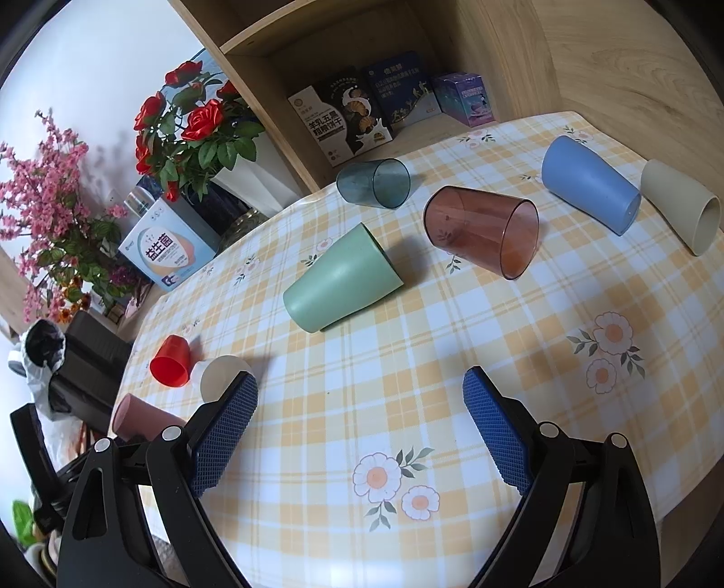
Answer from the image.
Give me the width of the green cup at 353,274, please. Measure in inches.
=> 2.4
the red cup at 164,366 or the blue cup at 574,172 nearer to camera
=> blue cup
